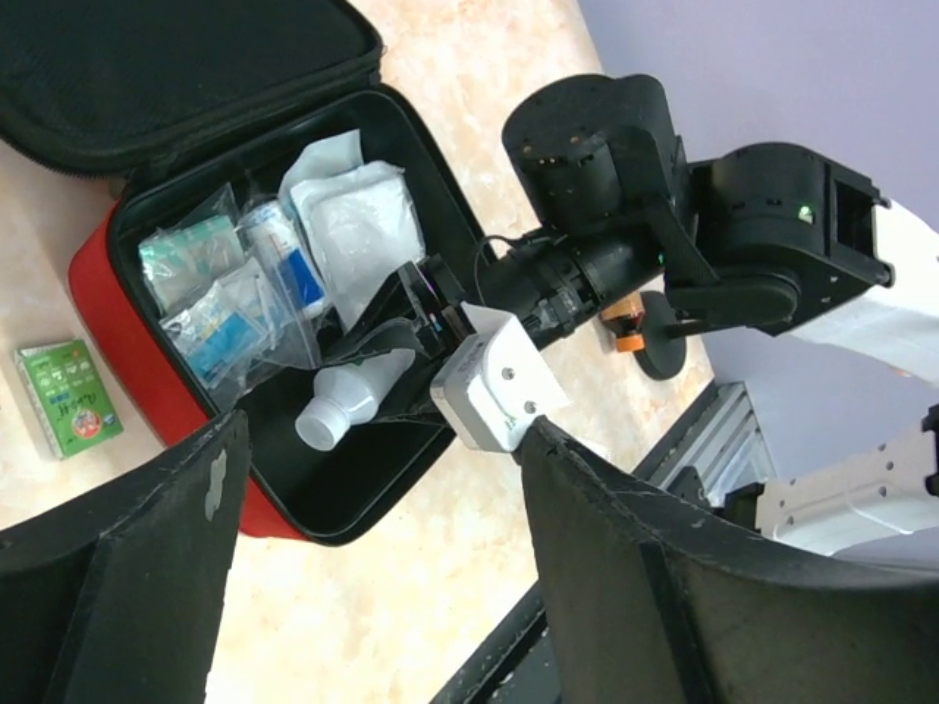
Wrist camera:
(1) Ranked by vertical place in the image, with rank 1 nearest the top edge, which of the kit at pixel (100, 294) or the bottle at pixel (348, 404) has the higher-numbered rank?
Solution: the bottle
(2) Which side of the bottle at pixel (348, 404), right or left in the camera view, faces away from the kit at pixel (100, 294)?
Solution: right
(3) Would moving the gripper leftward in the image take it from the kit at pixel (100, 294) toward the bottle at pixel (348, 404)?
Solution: no
